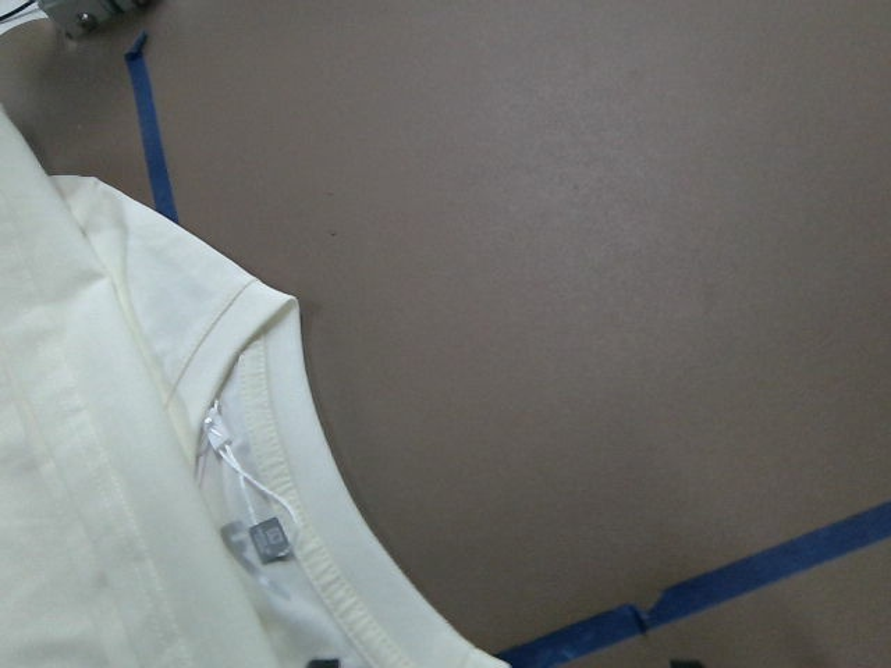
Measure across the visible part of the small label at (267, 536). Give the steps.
Physical span: about 1.5 cm
Opposite edges: (261, 522), (278, 558)
Span in pixels = sqrt((278 - 261)^2 + (558 - 522)^2) = 40 px
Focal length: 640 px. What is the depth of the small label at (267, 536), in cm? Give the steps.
Depth = focal length * physical span / span in pixels = 640 * 1.5 / 40 = 24.0 cm
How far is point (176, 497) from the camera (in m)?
0.260
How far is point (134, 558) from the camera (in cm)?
25.4
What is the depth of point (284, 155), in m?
0.311
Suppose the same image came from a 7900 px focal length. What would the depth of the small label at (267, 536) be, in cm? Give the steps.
Depth = focal length * physical span / span in pixels = 7900 * 1.5 / 40 = 296.2 cm
